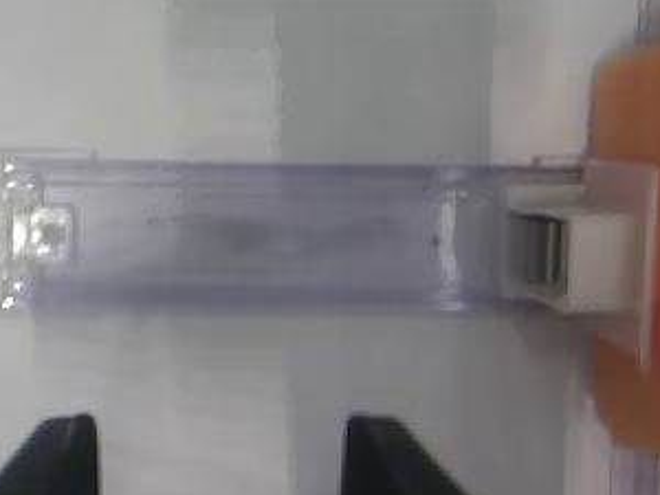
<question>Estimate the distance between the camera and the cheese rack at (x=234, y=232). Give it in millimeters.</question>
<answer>about 257 mm</answer>
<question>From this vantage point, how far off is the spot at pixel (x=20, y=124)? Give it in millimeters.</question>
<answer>about 246 mm</answer>
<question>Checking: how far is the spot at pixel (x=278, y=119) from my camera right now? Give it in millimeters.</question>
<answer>about 255 mm</answer>
